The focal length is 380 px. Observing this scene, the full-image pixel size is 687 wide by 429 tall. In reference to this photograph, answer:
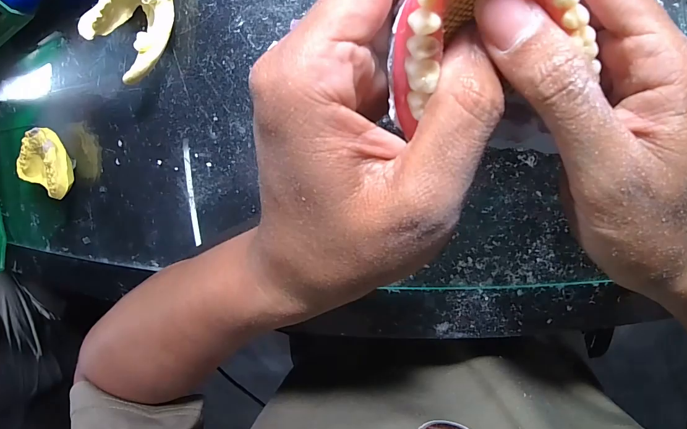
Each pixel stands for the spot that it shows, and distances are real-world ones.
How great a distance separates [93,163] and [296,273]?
0.20 metres

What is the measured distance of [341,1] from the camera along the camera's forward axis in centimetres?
8.6

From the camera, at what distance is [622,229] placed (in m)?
0.08

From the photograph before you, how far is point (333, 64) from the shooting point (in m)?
0.09

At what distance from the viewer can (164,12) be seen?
0.17m

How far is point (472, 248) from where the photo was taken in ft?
0.61

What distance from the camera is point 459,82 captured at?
8.7cm

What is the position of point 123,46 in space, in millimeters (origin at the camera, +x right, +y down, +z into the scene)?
(-143, -100, 193)

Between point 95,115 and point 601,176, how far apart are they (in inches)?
10.80

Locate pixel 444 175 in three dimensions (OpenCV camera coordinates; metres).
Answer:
(0.024, -0.009, 0.090)

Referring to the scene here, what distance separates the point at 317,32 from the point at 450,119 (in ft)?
0.13

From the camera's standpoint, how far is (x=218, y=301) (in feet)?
0.47

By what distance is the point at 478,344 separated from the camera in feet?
0.89

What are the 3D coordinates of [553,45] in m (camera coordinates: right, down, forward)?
(0.050, -0.041, 0.075)

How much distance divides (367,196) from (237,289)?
0.229ft

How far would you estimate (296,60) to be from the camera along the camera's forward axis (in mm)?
86
